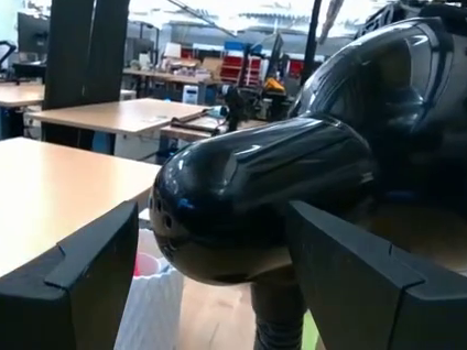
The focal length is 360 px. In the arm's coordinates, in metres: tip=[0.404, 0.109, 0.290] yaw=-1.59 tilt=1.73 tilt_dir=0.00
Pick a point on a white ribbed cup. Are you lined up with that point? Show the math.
White ribbed cup: at (149, 331)
Spot straight below the gripper: (215, 225)
Error right in the picture ≈ -0.025 m
Error up in the picture ≈ 0.237 m, ignoring height (the point only appears below the landing spot because of the viewpoint)
Picture right, in the arm's axes = (cos(yaw), sin(yaw)) = (cos(-1.59), sin(-1.59)) = (-0.019, -1.000)
Picture up, in the arm's axes = (-sin(yaw), cos(yaw)) = (1.000, -0.019)
Move = error right * picture right + error up * picture up = -0.025 * (-0.019, -1.000) + 0.237 * (1.000, -0.019) = (0.237, 0.020) m
Target = tip + move = (0.404, 0.109) + (0.237, 0.020) = (0.641, 0.129) m
Length of the move = sqrt(0.237^2 + 0.020^2) = 0.238 m
Lined up (within 0.02 m)? 0.238 >= 0.02, so no
